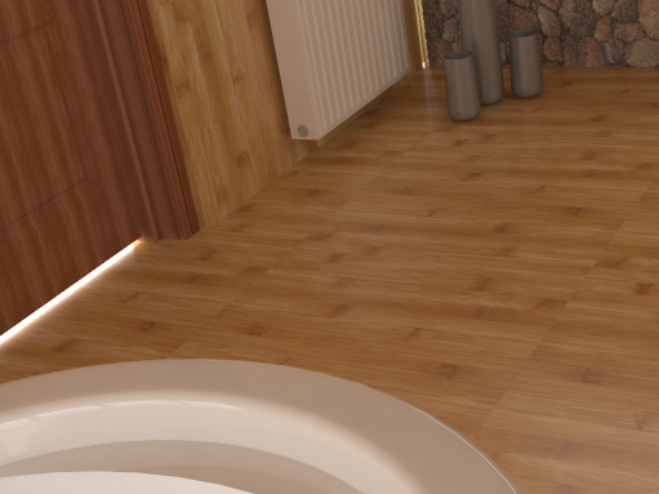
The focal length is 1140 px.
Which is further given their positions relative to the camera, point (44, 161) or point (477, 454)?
point (44, 161)

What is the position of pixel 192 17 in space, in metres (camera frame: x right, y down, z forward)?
(-0.38, -0.64, 3.24)

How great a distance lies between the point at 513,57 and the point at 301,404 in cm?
297

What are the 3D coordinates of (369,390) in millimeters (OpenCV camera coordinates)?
(40, 144, 1143)

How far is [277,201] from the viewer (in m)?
3.49

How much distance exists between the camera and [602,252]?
284 cm

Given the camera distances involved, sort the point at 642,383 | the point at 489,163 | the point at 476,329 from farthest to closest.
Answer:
the point at 489,163
the point at 476,329
the point at 642,383

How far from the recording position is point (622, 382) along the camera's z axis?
7.57 feet

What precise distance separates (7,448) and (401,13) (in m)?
3.05

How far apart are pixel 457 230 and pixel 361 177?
55cm

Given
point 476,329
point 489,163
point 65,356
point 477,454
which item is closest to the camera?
point 477,454

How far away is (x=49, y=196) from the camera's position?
9.95 feet

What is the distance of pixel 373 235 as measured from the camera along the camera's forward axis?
3.15 metres

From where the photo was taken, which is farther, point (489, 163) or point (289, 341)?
point (489, 163)

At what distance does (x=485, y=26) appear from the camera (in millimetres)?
3844

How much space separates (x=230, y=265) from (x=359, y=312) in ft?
1.68

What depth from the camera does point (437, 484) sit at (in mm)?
987

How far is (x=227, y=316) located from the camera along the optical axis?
2.85 m

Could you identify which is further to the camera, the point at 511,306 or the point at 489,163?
the point at 489,163

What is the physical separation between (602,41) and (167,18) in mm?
1705

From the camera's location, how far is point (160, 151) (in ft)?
10.6

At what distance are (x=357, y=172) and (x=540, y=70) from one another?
2.67 ft

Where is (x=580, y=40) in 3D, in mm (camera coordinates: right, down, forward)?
(906, -742, 4122)
